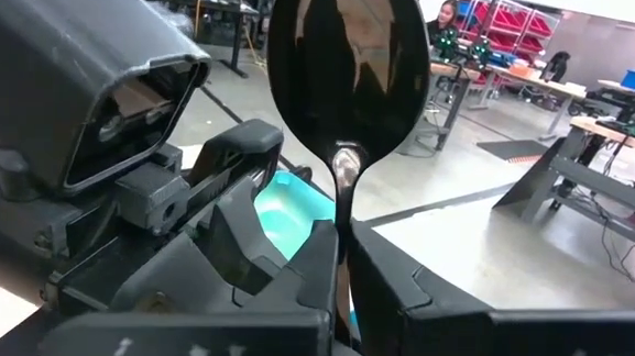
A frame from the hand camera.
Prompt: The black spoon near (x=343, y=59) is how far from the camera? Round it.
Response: 0.1 meters, roughly.

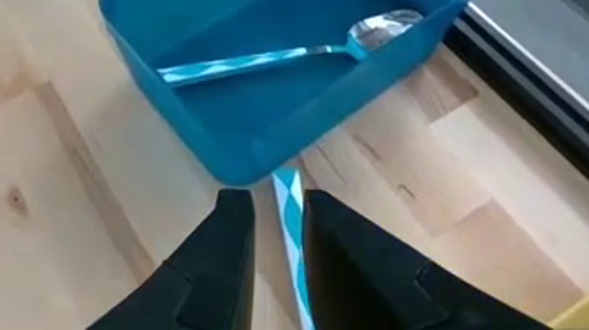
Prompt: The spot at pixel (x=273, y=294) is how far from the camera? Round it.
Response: 0.3 meters, roughly.

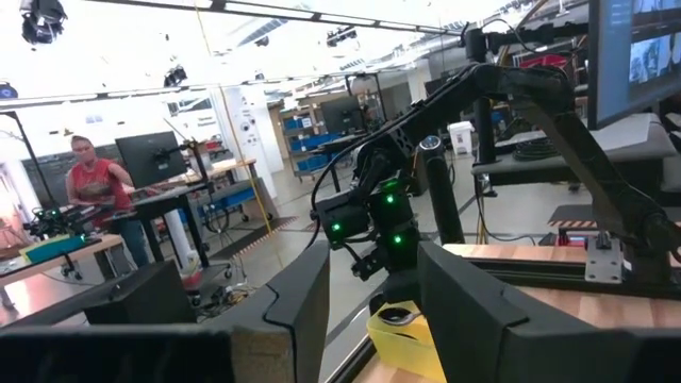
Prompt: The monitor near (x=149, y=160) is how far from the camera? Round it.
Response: 2.9 meters, roughly.

